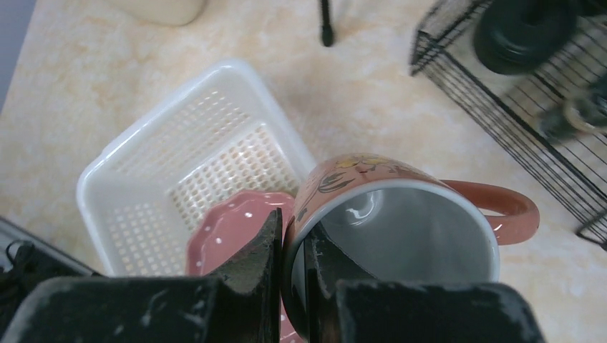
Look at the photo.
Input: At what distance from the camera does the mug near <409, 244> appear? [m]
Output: 0.161 m, roughly.
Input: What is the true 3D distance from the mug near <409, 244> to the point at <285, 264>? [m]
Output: About 0.098 m.
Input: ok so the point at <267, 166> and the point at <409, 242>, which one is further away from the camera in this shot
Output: It would be the point at <267, 166>.
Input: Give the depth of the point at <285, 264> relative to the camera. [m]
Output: 0.085 m, roughly.
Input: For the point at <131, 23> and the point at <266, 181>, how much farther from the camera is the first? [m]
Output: Something like 0.075 m.
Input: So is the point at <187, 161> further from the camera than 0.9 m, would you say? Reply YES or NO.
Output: NO.
